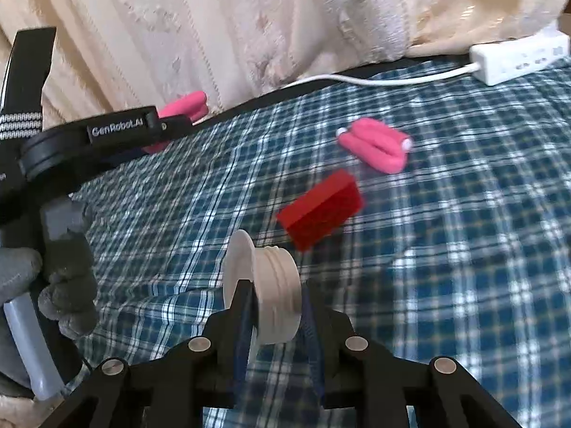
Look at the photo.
Determine if the red block located at (x=322, y=208) sits right or left of the plaid cloth located at (x=493, y=234) in the picture.
[A] right
[B] left
-> B
Pretend the robot grabs the white spool and brings it to the plaid cloth located at (x=493, y=234). Does the gripper carry it left or right in the frame?
[A] right
[B] left
-> A
Is the red block located at (x=322, y=208) too wide for the fingers, given they open to 7.5 cm?
[A] No
[B] Yes
-> A
